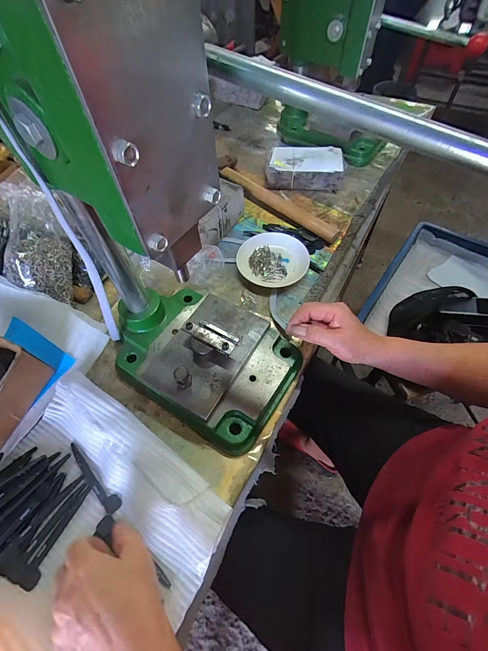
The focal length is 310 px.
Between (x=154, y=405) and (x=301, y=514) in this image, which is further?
(x=301, y=514)

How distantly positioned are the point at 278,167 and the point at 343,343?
1.352 ft

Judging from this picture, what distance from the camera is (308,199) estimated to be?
0.604 meters

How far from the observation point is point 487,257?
0.731 metres

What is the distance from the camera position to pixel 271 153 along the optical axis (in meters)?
0.630

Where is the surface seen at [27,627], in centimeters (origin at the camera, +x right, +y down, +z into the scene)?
(-19.4, 27.0, 27.4)

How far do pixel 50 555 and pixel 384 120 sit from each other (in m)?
0.473

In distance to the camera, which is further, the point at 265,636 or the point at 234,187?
the point at 234,187

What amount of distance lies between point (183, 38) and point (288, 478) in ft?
2.922

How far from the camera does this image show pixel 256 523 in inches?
15.88

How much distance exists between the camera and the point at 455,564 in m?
0.216

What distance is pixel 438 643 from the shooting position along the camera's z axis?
0.199 metres

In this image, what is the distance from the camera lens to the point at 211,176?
8.11 inches

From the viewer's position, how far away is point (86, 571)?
0.233 meters

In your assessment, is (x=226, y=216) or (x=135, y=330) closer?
(x=135, y=330)

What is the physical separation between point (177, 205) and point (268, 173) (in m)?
0.486

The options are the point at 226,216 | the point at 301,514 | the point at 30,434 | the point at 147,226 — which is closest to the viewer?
the point at 147,226

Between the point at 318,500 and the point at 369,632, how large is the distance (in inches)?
21.35

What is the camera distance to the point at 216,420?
352mm

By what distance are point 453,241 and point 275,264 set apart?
53.4 centimetres

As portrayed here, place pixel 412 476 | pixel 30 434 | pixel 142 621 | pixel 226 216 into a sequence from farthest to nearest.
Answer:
1. pixel 226 216
2. pixel 30 434
3. pixel 412 476
4. pixel 142 621

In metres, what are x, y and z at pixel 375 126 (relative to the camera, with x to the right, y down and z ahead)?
(0.076, -0.115, 0.176)

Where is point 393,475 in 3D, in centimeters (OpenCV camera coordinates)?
(17.8, 17.9, 36.4)
